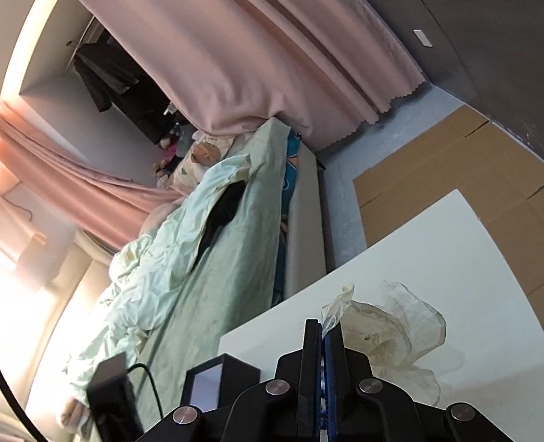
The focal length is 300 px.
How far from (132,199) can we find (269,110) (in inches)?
47.23

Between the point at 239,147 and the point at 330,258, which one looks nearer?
the point at 330,258

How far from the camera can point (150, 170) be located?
95.70 inches

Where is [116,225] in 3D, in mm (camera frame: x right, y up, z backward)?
(-1311, -8, -2250)

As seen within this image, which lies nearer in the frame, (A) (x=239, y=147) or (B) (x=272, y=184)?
(B) (x=272, y=184)

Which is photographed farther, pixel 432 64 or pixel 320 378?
pixel 432 64

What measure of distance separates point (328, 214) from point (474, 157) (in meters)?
0.727

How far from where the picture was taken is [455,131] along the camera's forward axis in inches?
40.17

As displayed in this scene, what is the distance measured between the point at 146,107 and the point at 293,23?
1.339 metres

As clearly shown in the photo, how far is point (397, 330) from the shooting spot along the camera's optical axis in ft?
0.432

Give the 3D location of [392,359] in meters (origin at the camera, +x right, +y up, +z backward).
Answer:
(0.060, -0.071, -0.130)

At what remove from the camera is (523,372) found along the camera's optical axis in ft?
0.404

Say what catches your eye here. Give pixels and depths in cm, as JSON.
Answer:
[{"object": "sheer pouch", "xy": [391, 331], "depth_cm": 13.2}, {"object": "bed", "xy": [199, 258], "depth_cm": 89.7}]

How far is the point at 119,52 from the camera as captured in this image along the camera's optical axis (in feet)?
6.347

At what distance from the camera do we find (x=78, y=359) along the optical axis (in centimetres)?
116.1

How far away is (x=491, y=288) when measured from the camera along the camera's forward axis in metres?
0.184

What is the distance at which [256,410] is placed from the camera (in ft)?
0.213

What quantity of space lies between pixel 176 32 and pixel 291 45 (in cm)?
62.6
